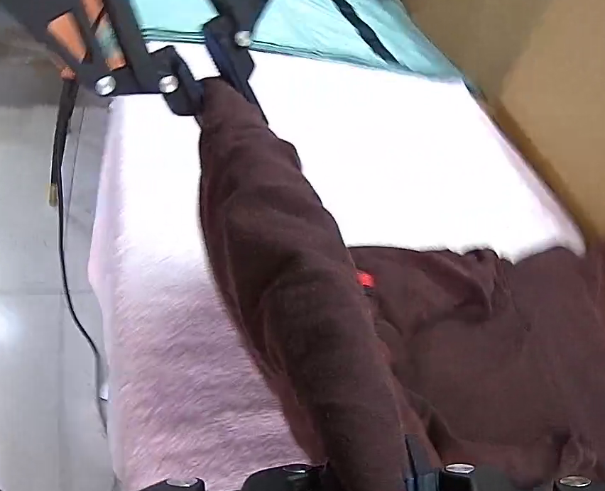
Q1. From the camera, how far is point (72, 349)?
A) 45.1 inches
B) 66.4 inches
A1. A

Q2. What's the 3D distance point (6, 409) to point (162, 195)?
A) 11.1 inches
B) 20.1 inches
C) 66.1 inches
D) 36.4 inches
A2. D

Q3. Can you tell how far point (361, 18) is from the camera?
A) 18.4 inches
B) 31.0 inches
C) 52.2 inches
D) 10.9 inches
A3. B

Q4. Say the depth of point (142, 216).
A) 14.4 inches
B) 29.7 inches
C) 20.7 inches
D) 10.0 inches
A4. A

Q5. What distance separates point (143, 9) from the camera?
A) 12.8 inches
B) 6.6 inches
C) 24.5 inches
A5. C

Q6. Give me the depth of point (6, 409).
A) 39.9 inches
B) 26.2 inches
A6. A

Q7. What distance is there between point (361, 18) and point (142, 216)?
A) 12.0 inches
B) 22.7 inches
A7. B

